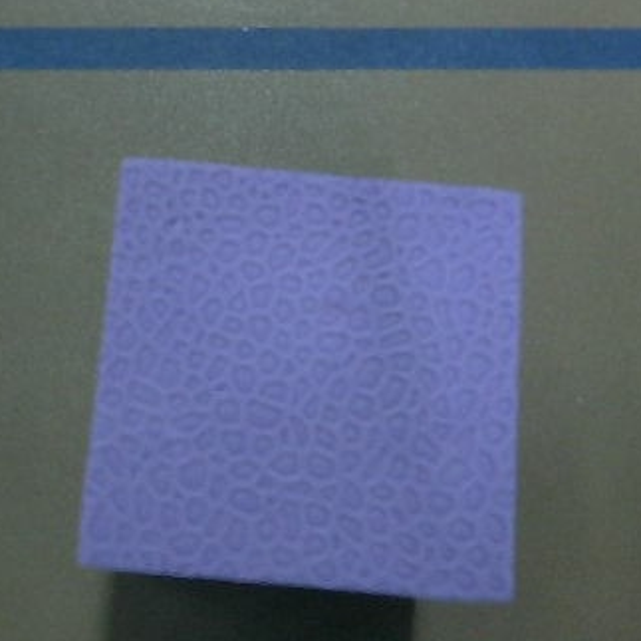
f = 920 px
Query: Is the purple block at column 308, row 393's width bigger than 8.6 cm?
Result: no
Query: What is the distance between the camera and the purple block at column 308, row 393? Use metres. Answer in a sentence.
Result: In this image, the depth of the purple block at column 308, row 393 is roughly 0.131 m.
